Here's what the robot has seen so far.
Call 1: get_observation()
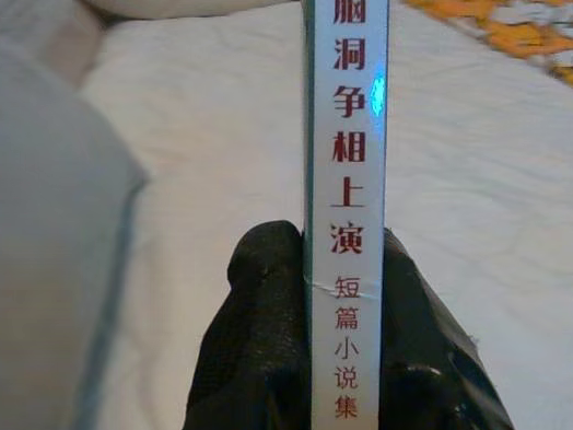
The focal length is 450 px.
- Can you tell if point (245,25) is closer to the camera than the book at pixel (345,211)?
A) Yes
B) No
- B
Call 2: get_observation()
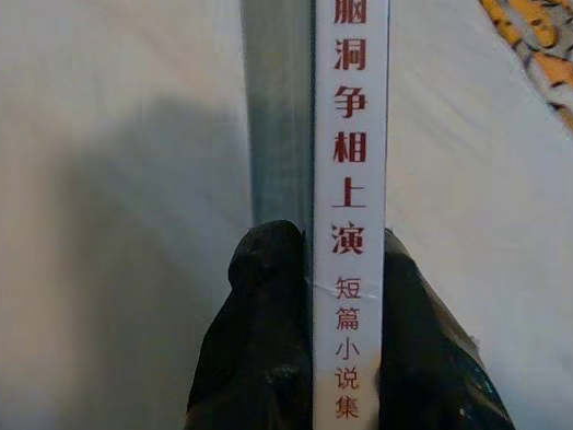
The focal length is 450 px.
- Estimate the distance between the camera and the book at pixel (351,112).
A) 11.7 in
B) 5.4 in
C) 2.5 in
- C
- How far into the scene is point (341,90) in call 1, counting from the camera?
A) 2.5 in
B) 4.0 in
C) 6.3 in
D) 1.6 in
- A
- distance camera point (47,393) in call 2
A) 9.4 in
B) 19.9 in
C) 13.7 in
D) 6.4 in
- D
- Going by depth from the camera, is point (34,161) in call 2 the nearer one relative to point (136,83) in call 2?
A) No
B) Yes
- B
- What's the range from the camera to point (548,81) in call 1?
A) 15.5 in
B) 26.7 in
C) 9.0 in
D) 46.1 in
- B
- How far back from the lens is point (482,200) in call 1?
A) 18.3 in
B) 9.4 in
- A
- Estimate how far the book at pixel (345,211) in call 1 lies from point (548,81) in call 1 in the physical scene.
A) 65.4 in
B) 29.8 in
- B
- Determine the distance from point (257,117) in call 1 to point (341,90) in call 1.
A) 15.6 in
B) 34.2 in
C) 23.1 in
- C
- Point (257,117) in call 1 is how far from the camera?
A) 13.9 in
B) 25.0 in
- B
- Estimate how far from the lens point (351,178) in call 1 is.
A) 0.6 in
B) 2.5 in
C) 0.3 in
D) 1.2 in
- B
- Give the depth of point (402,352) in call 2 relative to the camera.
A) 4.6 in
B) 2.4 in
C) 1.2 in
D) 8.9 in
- B
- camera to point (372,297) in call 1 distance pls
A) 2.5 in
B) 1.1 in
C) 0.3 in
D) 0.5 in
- A
